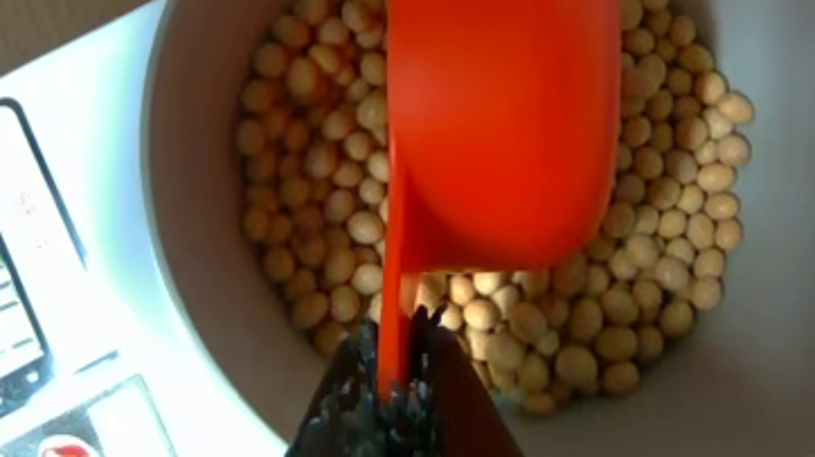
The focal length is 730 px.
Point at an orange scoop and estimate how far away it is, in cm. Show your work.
Pixel: (505, 55)
Endpoints: (389, 133), (615, 139)
Apparent size = √((615 − 389)² + (139 − 133)²) = 226 px
True size ≈ 3.1 cm
Depth = focal length × true size ÷ apparent size = 730 × 3.1 ÷ 226 = 10.0 cm
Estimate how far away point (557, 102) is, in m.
0.095
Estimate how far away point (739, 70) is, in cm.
13.7
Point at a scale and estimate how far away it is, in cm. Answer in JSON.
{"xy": [79, 433], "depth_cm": 16.5}
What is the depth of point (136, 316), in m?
0.166
